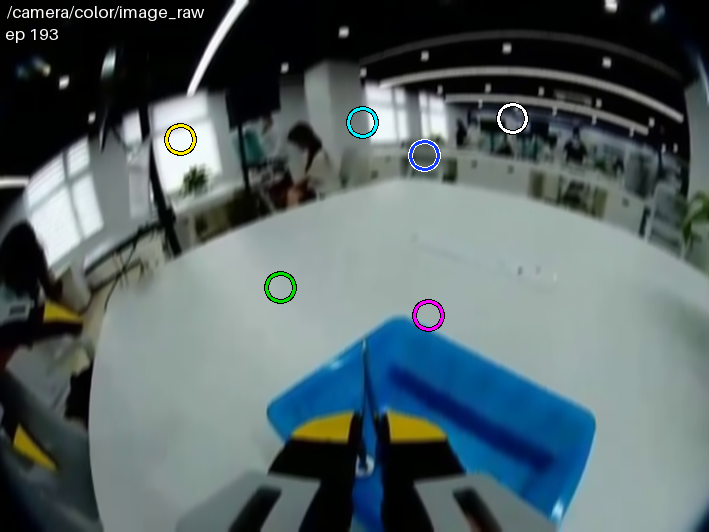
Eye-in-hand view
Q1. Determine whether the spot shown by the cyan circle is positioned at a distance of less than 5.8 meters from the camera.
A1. yes

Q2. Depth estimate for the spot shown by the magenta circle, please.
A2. 0.27 meters

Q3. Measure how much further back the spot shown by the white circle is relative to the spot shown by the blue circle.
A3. 1.21 meters

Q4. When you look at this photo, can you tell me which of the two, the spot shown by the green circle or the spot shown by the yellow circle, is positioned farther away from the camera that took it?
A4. the spot shown by the yellow circle

